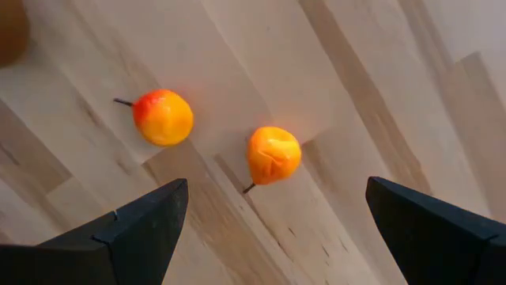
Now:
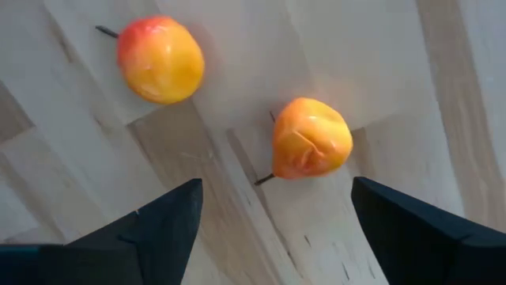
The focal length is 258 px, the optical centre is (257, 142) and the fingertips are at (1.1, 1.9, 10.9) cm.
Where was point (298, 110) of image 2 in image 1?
[260, 136]
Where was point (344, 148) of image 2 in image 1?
[295, 156]
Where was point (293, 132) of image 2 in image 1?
[258, 151]
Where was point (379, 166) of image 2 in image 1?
[331, 166]
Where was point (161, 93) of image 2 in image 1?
[166, 139]
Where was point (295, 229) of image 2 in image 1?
[280, 224]
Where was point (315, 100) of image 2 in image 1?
[272, 127]
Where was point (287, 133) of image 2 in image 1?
[255, 152]
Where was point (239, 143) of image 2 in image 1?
[226, 165]
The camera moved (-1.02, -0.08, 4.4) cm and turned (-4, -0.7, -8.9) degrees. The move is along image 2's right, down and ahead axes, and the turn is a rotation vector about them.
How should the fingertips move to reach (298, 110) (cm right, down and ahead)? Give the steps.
Match in image 1: (260, 136)
Lens distortion: small
Corrected for the turn = (260, 136) rotated by (4, 0.7, 8.9) degrees = (265, 119)
Shift in x = 265 - 298 = -33 px
Pixels from centre = 265 - 257 = 8 px
Depth = (focal length * move right - pixels from centre * move ahead) / shift = (258 * (-1.02) - 8 * 4.4) / (-33) = (-263.16 - 35.2) / (-33) = -298.36 / (-33) = 9.0 cm
Right of the camera = (x - centre x) * depth / focal length = (298 - 257) * 9.0 / 258 = 1.4 cm
Down from the camera = (y - centre y) * depth / focal length = (110 - 142) * 9.0 / 258 = -1.1 cm
Offset = (right, down, depth) - fingertips = (1.4, -1.1, 9.0) - (1.1, 1.9, 10.9) = (0.3, -3.0, -1.9) cm
If I closed now, would that point be between the fingertips? no
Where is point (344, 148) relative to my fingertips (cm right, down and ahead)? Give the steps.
Match in image 1: (295, 156)
Lens distortion: small
Corrected for the turn = (295, 156) rotated by (4, 0.7, 8.9) degrees = (297, 144)
Shift in x = 297 - 344 = -47 px
Pixels from centre = 297 - 257 = 40 px
Depth = (focal length * move right - pixels from centre * move ahead) / shift = (258 * (-1.02) - 40 * 4.4) / (-47) = (-263.16 - 176) / (-47) = -439.16 / (-47) = 9.3 cm
Right of the camera = (x - centre x) * depth / focal length = (344 - 257) * 9.3 / 258 = 3.1 cm
Down from the camera = (y - centre y) * depth / focal length = (148 - 142) * 9.3 / 258 = 0.2 cm
Offset = (right, down, depth) - fingertips = (3.1, 0.2, 9.3) - (1.1, 1.9, 10.9) = (2.0, -1.7, -1.6) cm
If I closed now, would that point be between the fingertips? no
